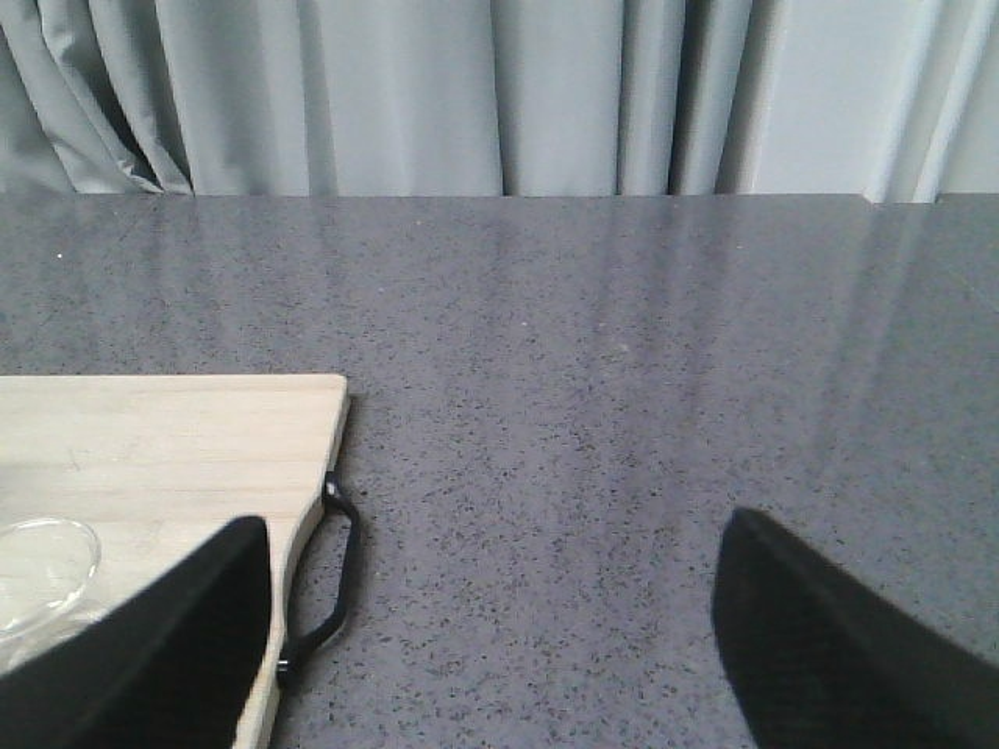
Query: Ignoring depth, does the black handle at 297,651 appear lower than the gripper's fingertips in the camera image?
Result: Yes.
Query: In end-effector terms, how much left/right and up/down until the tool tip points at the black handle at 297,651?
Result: Aligning the claw with the black handle at 297,651 in the gripper's frame takes 7.9 centimeters left and 14.1 centimeters down.
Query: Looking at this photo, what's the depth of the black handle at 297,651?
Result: Along the camera's viewing axis, the black handle at 297,651 is 29.9 centimeters out.
